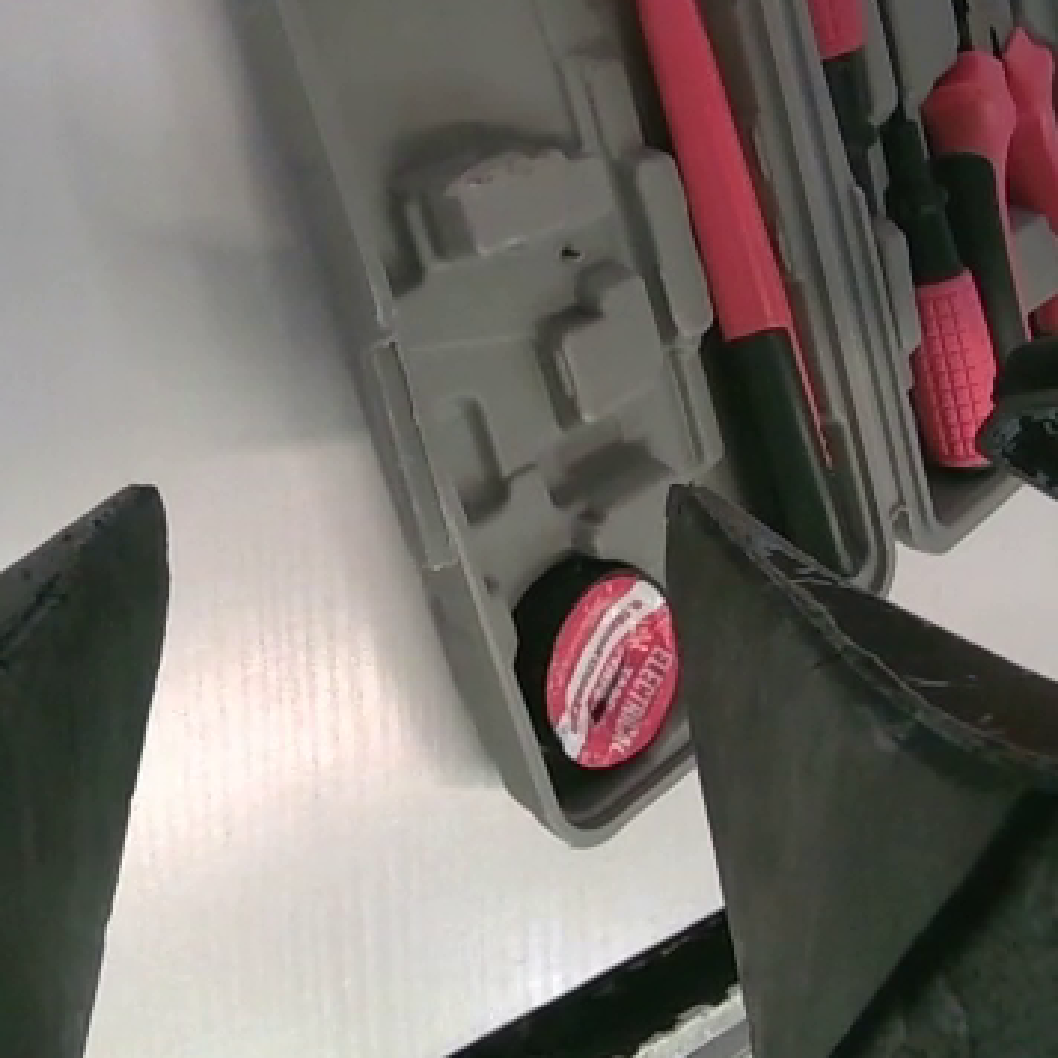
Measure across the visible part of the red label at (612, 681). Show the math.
Real size ≈ 4.1 cm
Edges: (612, 575), (612, 765)
Size in the image = 765 − 575 = 190 px
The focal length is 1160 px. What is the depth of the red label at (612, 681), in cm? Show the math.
Distance from the camera = focal length × real size / size in the image = 1160 × 4.1 / 190 = 25.0 cm
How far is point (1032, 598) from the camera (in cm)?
37.6
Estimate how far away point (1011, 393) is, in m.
0.212
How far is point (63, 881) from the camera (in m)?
0.108
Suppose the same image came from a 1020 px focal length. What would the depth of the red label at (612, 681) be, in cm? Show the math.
Distance from the camera = focal length × real size / size in the image = 1020 × 4.1 / 190 = 22.0 cm
